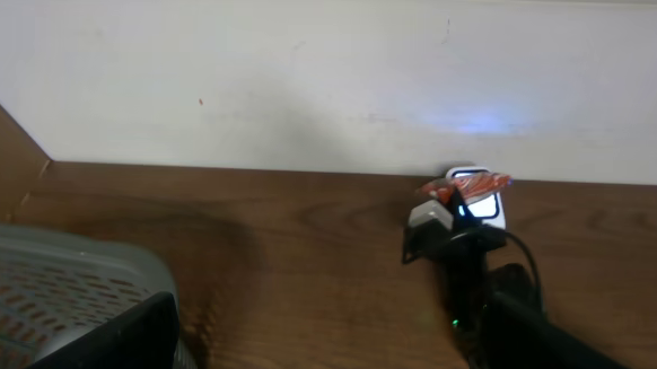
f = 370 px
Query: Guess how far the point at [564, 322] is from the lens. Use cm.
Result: roughly 57.0 centimeters
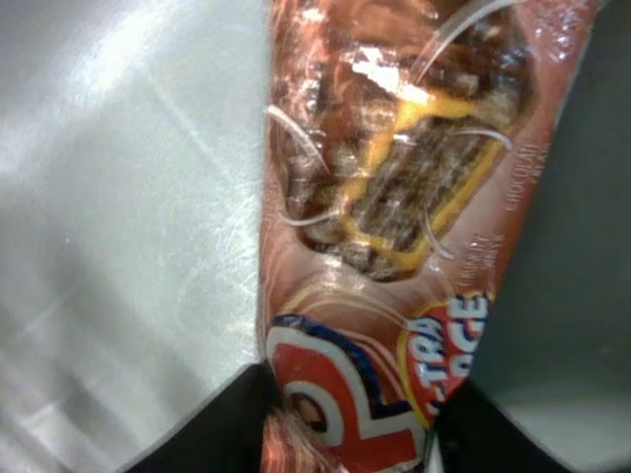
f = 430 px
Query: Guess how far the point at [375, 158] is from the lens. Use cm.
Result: roughly 6.2 centimeters
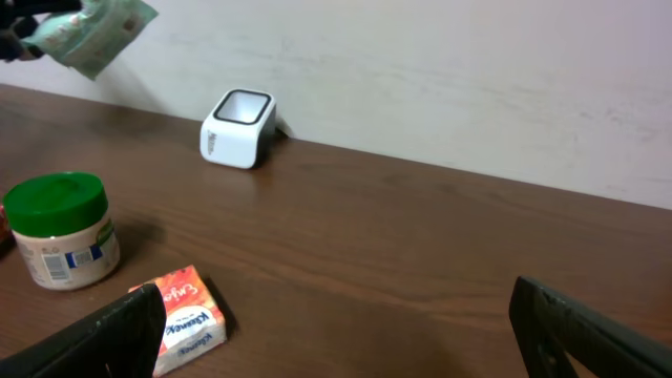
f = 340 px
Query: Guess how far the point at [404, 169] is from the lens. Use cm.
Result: roughly 57.2 centimeters
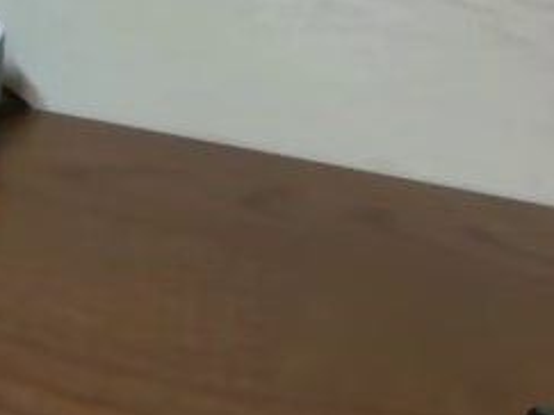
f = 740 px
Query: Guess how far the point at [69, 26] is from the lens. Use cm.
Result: roughly 57.9 centimeters
